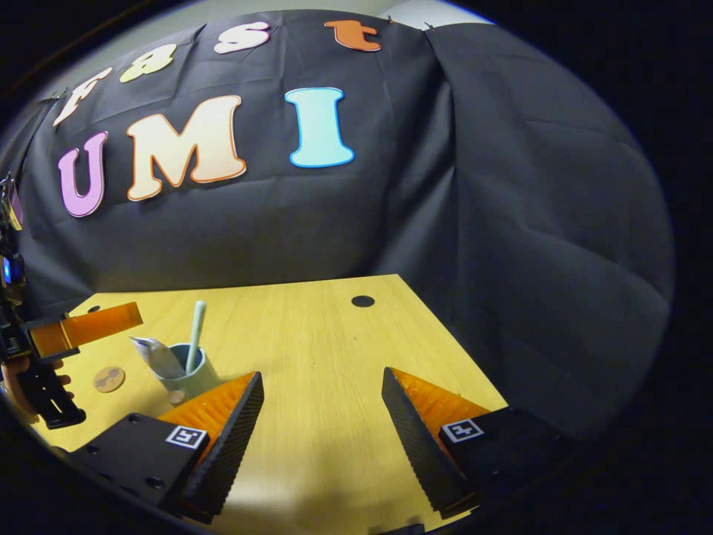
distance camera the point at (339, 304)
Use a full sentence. The camera sees the point at (339, 304) at a depth of 55.1 centimeters.
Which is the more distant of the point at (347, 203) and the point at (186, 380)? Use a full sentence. Given the point at (347, 203) and the point at (186, 380), the farther one from the lens is the point at (347, 203).
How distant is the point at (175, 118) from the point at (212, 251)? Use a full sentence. The actual distance between the point at (212, 251) and the point at (175, 118) is close to 47.9 centimeters.
